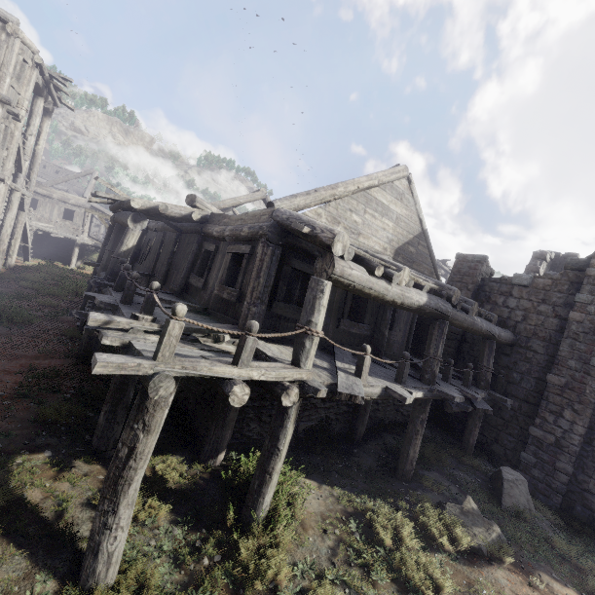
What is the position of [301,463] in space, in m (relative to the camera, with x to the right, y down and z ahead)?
(0.10, 4.25, 7.95)

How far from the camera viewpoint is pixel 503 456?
1178 cm

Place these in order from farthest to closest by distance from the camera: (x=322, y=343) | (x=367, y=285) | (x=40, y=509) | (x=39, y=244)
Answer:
(x=39, y=244), (x=322, y=343), (x=367, y=285), (x=40, y=509)

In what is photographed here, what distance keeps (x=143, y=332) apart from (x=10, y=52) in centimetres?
1442

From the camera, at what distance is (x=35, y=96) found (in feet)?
51.7

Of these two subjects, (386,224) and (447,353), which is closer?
(386,224)

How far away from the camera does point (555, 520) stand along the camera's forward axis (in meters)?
8.62

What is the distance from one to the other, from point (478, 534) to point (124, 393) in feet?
25.3

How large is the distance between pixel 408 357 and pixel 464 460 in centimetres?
542

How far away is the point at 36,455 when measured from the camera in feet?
16.9

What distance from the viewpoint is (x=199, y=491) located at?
19.5ft

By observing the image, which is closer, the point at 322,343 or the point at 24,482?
the point at 24,482

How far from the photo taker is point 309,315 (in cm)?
559

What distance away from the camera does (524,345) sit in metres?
12.1

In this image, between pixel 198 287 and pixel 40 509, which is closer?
pixel 40 509

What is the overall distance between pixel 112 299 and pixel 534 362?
14.2 metres

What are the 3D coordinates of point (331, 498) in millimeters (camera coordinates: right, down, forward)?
(764, 4497, 6939)

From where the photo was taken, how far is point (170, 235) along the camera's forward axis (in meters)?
13.9

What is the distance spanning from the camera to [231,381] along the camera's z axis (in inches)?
172

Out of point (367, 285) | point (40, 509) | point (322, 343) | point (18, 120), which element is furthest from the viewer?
point (18, 120)

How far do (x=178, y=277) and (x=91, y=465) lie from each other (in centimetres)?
722

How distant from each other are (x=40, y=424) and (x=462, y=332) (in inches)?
578

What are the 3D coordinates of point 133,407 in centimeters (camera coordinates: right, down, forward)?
(-213, 143, 405)
